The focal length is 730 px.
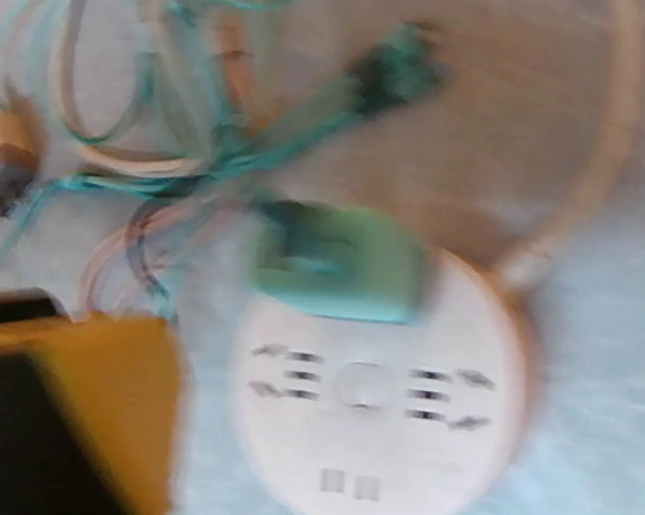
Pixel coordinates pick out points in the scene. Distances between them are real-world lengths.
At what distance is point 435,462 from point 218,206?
149mm

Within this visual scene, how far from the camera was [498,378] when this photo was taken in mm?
208

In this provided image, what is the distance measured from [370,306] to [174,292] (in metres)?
0.137

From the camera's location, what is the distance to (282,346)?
0.805 ft

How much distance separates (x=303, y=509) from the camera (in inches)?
9.18

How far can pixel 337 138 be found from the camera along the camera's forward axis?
0.932 ft

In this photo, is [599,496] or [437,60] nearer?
[599,496]

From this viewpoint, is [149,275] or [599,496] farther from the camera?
[149,275]

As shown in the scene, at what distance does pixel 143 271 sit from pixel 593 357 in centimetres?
19.8

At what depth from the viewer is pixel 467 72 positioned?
0.260m

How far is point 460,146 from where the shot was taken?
25.7 cm

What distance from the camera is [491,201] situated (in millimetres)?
248

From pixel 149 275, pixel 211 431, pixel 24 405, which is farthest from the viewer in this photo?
pixel 149 275

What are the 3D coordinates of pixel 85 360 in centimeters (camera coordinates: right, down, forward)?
(-3.4, 1.5, 9.8)

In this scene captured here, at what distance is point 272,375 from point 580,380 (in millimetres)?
103

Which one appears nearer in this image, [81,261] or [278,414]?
[278,414]

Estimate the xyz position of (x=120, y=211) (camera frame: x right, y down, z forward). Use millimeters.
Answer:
(-97, -21, 338)

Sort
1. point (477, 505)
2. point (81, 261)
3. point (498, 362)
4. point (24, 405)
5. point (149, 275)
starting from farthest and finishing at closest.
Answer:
point (81, 261) → point (149, 275) → point (477, 505) → point (498, 362) → point (24, 405)

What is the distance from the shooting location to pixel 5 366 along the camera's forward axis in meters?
0.089

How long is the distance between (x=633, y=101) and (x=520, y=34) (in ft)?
0.168

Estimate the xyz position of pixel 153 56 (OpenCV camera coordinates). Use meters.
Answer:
(-0.085, -0.099, 0.344)

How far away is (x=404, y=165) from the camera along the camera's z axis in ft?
0.877

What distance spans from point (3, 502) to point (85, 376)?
2.2cm
